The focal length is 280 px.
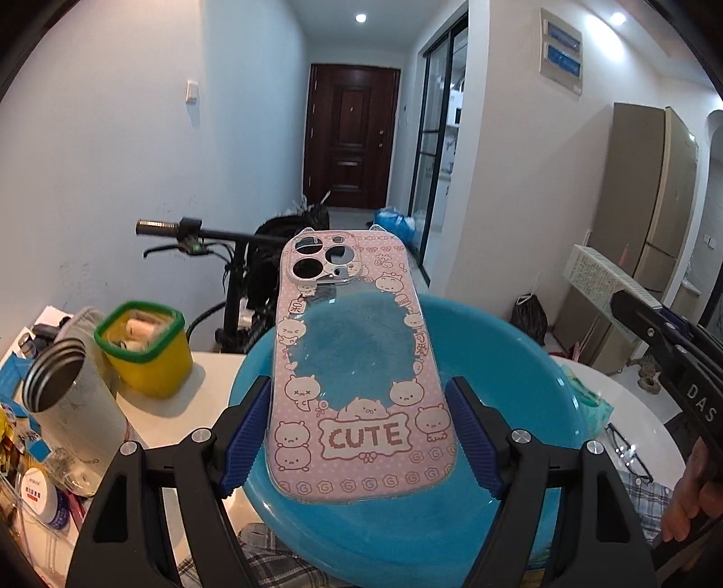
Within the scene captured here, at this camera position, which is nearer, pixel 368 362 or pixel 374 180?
pixel 368 362

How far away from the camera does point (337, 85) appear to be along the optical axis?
278.6cm

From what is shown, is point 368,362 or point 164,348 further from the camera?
point 164,348

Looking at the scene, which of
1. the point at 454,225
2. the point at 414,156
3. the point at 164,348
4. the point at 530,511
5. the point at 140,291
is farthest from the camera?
the point at 414,156

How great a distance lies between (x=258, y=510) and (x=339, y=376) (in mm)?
117

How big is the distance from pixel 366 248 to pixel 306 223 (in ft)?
2.809

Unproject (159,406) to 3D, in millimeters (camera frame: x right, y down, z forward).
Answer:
(-260, 130, 272)

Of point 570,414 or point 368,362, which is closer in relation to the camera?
point 368,362

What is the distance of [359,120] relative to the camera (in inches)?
121.54

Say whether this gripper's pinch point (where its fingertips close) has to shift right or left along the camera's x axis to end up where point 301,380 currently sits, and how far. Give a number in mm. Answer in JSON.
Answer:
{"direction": "left", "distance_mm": 23}

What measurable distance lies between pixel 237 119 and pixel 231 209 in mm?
530

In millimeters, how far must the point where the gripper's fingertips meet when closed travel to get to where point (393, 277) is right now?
54

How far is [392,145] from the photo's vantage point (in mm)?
3287

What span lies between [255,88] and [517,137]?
1559 mm

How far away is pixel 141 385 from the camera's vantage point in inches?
10.13

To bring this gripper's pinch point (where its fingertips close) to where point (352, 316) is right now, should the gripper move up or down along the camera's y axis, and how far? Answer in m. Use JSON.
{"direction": "up", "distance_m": 0.030}

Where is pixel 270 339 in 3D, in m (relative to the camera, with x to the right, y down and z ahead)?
(-0.092, 0.034, 0.271)

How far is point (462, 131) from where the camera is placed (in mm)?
1205

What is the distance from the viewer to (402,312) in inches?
5.10

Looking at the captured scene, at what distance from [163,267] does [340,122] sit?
3.255m

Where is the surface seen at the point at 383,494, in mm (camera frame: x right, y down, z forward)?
(8, 66, 81)

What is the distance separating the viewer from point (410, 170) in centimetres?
272.8

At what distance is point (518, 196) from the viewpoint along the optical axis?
1208mm

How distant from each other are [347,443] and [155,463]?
6.7 cm

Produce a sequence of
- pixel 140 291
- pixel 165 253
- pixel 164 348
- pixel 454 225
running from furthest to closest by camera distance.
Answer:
pixel 454 225 > pixel 165 253 > pixel 140 291 > pixel 164 348

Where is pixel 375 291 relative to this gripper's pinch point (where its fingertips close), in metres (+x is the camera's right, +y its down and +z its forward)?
(0.007, -0.041, 0.006)

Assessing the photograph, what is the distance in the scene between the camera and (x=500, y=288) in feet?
4.971
